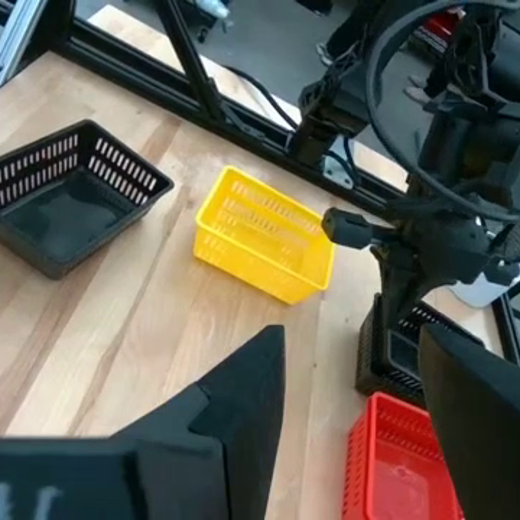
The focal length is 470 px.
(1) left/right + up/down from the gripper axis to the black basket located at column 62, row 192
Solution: left: 25.3 cm; down: 4.1 cm
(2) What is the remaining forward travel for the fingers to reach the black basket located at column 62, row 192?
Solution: 36.3 cm
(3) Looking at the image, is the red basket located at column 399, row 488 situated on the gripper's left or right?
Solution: right
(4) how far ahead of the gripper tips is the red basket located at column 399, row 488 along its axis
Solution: 24.2 cm
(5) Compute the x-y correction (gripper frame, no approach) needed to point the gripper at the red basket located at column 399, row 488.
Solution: right: 7.8 cm; down: 29.9 cm
